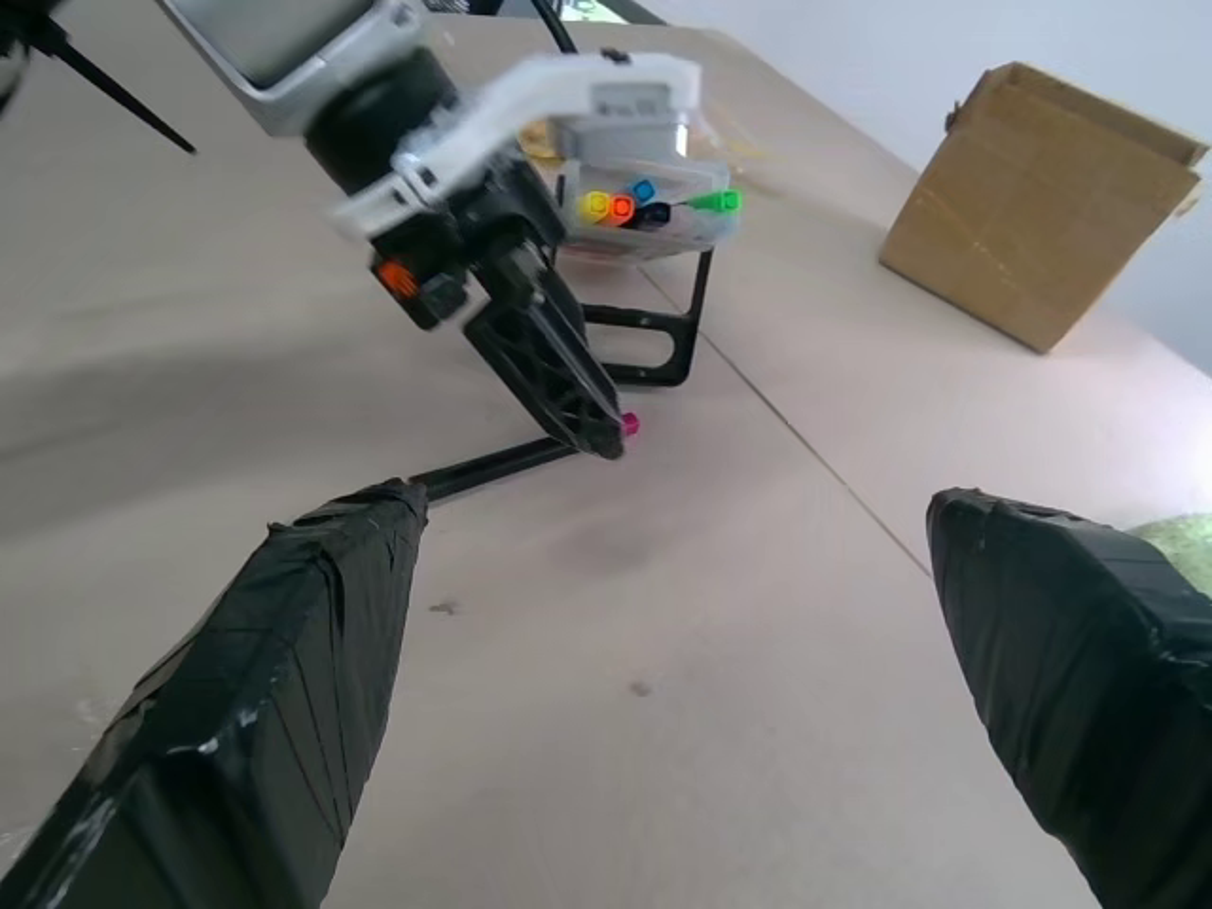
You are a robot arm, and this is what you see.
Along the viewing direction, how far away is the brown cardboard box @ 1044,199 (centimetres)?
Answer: Somewhere near 44.2 centimetres.
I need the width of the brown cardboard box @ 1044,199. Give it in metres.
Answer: The brown cardboard box @ 1044,199: about 0.128 metres.
